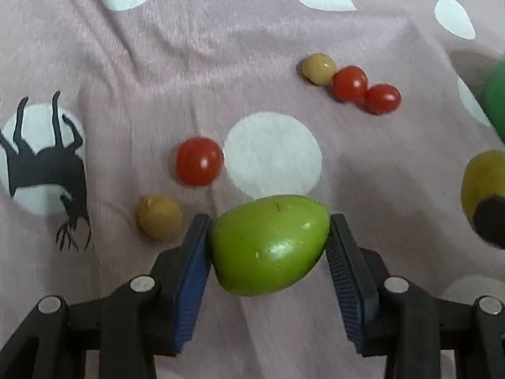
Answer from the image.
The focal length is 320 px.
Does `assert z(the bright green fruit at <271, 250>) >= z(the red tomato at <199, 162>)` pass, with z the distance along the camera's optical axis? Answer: no
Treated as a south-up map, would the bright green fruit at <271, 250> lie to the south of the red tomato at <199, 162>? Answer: no
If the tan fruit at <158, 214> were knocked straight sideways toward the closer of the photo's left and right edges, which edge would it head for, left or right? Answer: left
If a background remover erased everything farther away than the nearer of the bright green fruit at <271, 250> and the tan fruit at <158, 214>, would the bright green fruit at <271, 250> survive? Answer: yes
